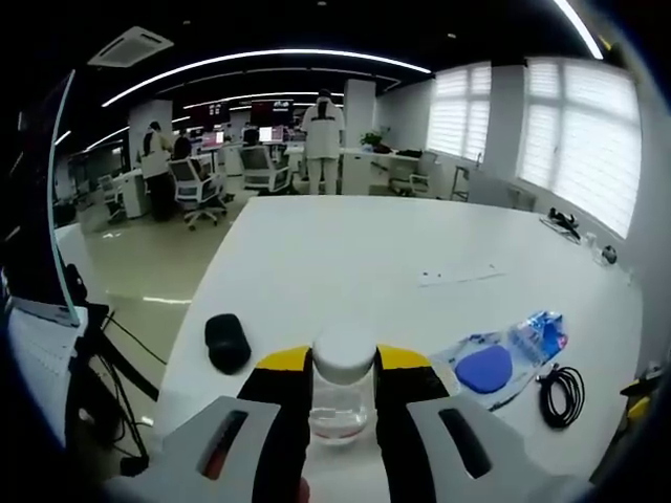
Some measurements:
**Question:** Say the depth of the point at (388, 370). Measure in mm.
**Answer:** 81 mm

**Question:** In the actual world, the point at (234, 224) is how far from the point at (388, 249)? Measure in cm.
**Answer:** 46.3 cm

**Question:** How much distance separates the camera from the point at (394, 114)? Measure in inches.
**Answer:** 208.4 in

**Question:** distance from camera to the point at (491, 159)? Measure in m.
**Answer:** 2.539 m

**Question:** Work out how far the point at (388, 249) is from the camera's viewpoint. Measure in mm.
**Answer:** 551 mm

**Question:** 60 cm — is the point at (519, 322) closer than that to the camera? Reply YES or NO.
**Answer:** YES

